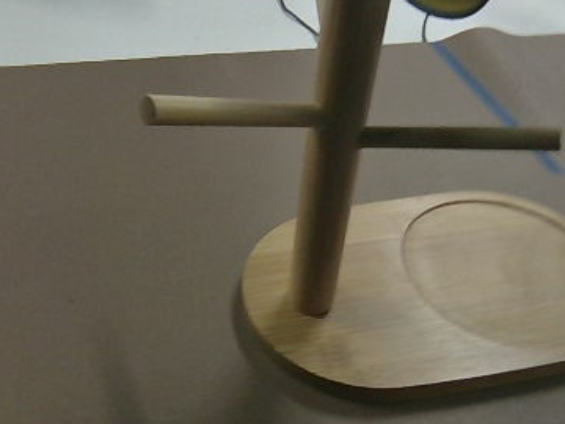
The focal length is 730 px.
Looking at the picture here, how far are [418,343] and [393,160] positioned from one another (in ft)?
0.553

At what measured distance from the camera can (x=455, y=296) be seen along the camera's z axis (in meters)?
0.387

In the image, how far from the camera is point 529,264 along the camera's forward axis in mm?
412

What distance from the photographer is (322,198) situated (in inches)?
12.39

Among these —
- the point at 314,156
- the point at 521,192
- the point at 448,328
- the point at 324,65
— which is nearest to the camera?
the point at 324,65

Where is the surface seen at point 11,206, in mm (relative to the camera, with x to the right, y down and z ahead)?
(-154, -3, 426)

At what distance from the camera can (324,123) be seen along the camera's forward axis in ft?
0.955

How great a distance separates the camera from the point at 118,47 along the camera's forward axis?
78.3 centimetres

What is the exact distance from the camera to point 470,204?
449mm

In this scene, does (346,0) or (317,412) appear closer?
(346,0)

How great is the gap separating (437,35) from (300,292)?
0.607m

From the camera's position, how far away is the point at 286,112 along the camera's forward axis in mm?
278

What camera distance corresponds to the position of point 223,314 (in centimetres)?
37.6

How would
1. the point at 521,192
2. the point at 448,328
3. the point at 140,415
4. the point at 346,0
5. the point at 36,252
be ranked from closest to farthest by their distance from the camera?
the point at 346,0 < the point at 140,415 < the point at 448,328 < the point at 36,252 < the point at 521,192

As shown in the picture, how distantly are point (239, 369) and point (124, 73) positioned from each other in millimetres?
282

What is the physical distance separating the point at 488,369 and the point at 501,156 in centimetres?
20.6

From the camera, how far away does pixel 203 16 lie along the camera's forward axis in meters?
0.854

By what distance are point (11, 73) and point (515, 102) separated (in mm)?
374

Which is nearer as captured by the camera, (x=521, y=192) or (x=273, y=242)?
(x=273, y=242)

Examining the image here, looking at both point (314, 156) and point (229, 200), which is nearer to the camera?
point (314, 156)

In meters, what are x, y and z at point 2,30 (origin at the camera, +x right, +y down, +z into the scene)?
(-0.290, -0.187, 0.787)

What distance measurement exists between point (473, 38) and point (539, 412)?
393 mm

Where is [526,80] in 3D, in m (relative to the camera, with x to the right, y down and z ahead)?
(0.201, -0.108, 0.597)
